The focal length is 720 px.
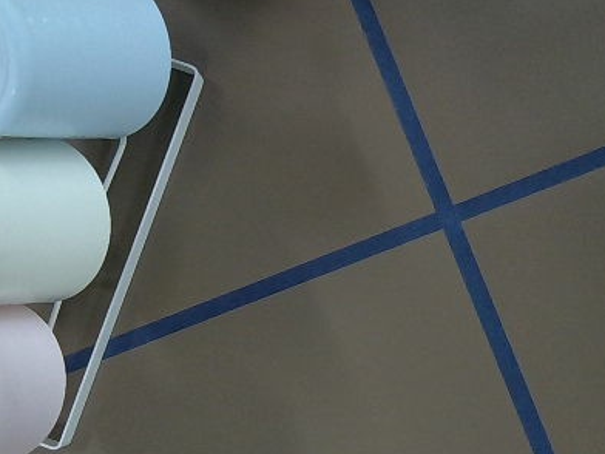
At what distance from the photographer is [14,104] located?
264 mm

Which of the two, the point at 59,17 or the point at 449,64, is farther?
the point at 449,64

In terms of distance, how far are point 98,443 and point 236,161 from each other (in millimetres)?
177

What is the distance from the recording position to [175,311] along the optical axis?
399 mm

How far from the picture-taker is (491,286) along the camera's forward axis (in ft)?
1.263

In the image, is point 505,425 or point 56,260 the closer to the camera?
point 56,260

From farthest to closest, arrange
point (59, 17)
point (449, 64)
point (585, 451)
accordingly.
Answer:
point (449, 64) → point (585, 451) → point (59, 17)

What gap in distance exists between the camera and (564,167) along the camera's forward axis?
390 mm

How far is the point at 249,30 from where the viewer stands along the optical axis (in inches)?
16.40

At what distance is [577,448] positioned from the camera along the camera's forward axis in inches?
14.53

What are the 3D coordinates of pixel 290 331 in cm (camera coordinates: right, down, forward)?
(-0.6, 5.7, 39.1)

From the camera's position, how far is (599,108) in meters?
0.392

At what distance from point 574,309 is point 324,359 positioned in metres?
0.134

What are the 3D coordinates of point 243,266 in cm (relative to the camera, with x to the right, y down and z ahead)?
(-3.3, 2.2, 39.9)

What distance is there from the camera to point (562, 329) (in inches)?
14.89

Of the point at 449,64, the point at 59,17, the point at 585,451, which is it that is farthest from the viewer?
the point at 449,64

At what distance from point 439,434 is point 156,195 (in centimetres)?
20.2

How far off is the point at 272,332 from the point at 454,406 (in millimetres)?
105

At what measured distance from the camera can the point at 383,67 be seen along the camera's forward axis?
407 mm

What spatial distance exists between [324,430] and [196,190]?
0.151 m

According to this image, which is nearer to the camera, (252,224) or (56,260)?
(56,260)

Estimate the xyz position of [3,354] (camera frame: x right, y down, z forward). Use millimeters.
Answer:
(-119, 51, 281)

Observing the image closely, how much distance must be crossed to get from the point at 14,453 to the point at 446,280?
230mm
